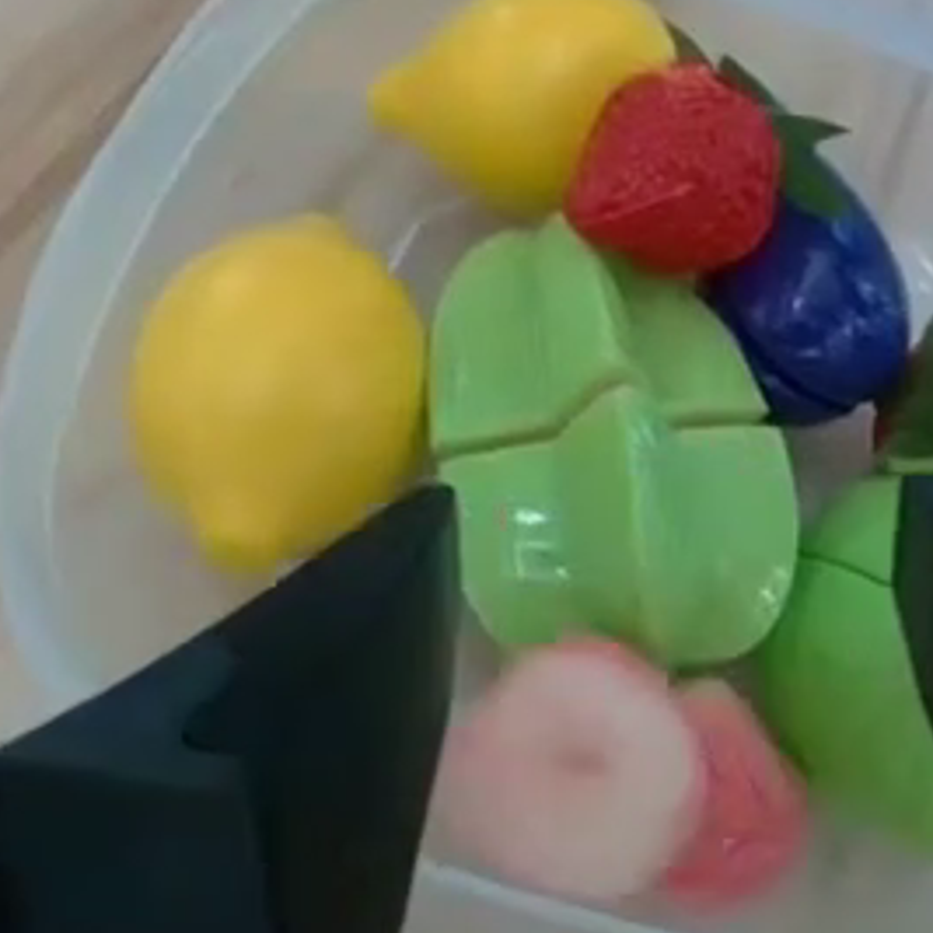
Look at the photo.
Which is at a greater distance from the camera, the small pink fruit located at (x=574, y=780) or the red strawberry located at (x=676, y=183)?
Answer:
The red strawberry lies farther out.
